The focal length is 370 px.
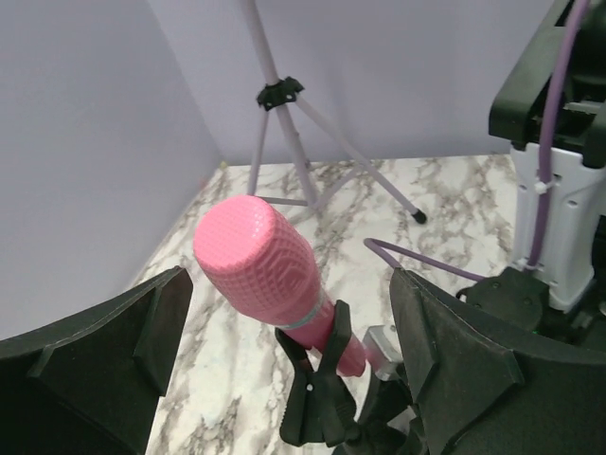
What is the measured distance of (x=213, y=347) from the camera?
578 millimetres

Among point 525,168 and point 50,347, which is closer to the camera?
point 50,347

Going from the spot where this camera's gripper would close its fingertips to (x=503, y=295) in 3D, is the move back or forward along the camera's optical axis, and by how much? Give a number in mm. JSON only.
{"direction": "forward", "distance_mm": 157}

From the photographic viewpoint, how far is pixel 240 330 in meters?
0.588

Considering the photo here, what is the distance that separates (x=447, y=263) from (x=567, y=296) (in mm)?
261

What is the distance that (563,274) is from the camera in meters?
0.299

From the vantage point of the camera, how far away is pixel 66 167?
623 millimetres

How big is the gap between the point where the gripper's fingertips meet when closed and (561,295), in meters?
0.282

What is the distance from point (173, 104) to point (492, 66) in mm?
661

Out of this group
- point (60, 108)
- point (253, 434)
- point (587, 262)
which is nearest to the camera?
point (587, 262)

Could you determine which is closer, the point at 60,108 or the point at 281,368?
the point at 281,368

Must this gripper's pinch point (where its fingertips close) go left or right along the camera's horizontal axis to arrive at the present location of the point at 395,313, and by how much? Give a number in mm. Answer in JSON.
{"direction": "right", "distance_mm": 43}

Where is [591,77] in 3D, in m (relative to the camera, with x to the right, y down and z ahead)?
(0.182, -0.099, 0.234)

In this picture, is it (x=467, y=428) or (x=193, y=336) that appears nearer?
(x=467, y=428)

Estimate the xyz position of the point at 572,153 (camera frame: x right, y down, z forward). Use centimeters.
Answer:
(16.7, -5.0, 23.0)

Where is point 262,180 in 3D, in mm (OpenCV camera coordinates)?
(-104, -123, 888)

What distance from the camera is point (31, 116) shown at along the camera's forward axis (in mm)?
569

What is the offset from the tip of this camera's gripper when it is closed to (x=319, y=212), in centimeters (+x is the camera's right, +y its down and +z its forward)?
(3.4, -5.7, 59.7)

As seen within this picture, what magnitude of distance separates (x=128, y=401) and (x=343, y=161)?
79.5cm

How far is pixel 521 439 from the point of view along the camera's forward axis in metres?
0.066

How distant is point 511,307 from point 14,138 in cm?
68.4

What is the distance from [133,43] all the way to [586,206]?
2.647 feet

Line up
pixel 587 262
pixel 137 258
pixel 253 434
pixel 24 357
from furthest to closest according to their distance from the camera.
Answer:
pixel 137 258
pixel 253 434
pixel 587 262
pixel 24 357

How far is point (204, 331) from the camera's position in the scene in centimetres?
60.7

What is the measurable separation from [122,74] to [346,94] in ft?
1.460

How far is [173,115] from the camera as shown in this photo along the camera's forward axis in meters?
0.842

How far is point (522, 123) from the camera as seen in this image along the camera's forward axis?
237 mm
